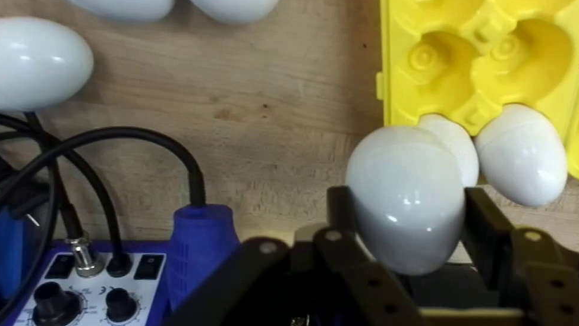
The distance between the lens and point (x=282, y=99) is 26 cm.
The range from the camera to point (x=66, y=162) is 29 cm.
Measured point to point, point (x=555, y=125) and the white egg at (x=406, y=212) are 15 cm apart.
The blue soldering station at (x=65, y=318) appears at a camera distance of 28 cm.
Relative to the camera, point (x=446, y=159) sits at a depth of 15 cm.
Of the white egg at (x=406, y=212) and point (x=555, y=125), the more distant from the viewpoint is point (x=555, y=125).
